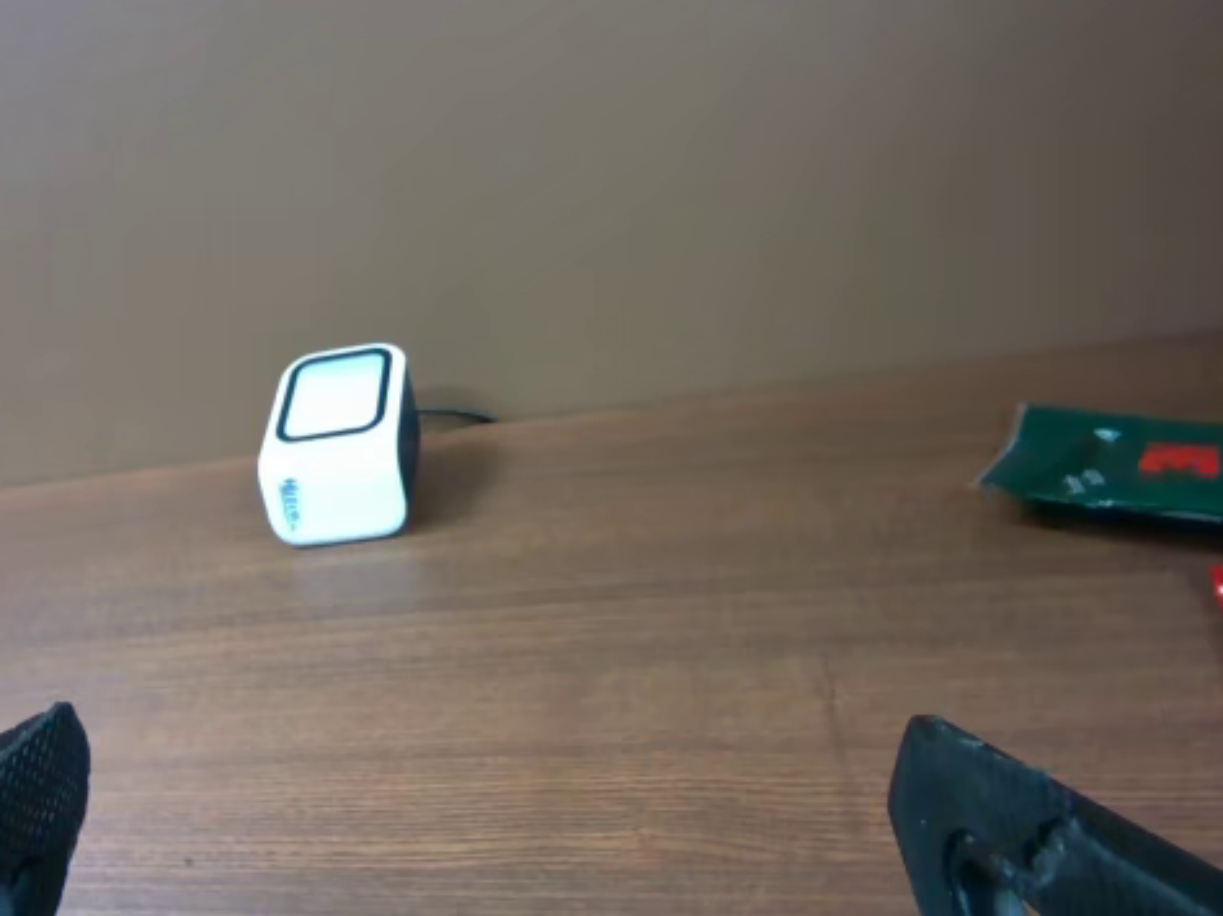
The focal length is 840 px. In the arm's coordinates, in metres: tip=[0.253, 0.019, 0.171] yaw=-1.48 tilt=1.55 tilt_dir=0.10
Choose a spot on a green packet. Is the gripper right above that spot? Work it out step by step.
Green packet: pixel (1167, 470)
Spot straight below the gripper: below the image
Error right in the image ≈ 0.298 m
Error up in the image ≈ 0.288 m
Image right, in the arm's axes = (cos(yaw), sin(yaw)) = (cos(-1.48), sin(-1.48)) = (0.091, -0.996)
Image up, in the arm's axes = (-sin(yaw), cos(yaw)) = (0.996, 0.091)
Move = error right × image right + error up × image up = 0.298 × (0.091, -0.996) + 0.288 × (0.996, 0.091) = (0.314, -0.271) m
New position = tip + move = (0.253, 0.019) + (0.314, -0.271) = (0.567, -0.252) m
Length of the move = √(0.314² + (-0.271)²) = 0.415 m
Lined up (within 0.02 m)? 0.415 ≥ 0.02, so no
